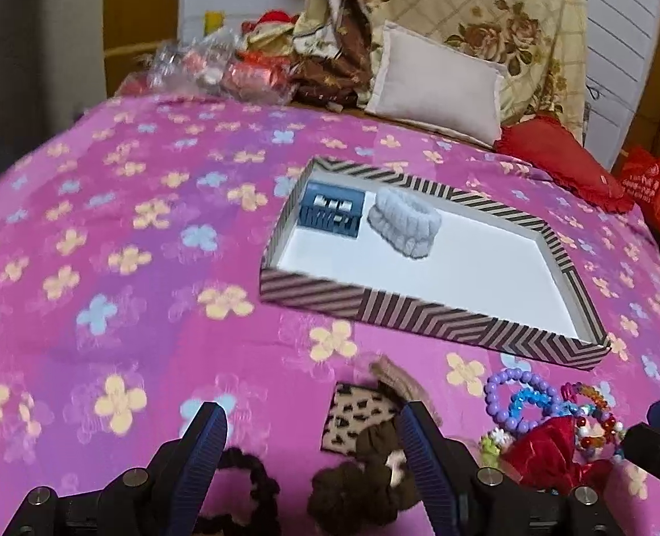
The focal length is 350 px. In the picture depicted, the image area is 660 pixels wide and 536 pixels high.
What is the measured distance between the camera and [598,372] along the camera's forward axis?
27.1 cm

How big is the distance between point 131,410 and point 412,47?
1140 mm

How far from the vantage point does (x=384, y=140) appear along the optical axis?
2.070 feet

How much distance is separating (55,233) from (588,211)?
3.126 ft

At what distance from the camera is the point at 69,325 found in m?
0.22

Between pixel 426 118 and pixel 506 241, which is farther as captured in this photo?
pixel 426 118

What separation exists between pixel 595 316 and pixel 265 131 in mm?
568

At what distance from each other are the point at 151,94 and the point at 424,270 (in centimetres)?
78.5

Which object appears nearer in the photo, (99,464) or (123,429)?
(99,464)

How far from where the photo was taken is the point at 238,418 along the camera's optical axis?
197 millimetres

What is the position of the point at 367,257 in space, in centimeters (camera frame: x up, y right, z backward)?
(1.1, 3.6, -33.8)

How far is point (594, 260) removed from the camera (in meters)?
0.45

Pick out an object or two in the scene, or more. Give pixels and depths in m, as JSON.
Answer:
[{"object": "black scrunchie", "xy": [243, 499], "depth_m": 0.156}, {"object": "red bow", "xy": [551, 454], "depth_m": 0.172}, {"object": "grey-white fluffy scrunchie", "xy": [404, 224], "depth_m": 0.329}, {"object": "blue box", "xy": [331, 211], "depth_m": 0.341}, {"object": "striped-rim white tray", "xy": [428, 320], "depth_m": 0.258}]

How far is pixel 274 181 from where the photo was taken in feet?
1.43

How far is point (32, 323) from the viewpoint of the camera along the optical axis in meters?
0.22

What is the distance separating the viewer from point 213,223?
0.35 meters

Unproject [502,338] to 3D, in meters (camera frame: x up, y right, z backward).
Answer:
(-0.054, 0.142, -0.258)

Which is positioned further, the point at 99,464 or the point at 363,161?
the point at 363,161
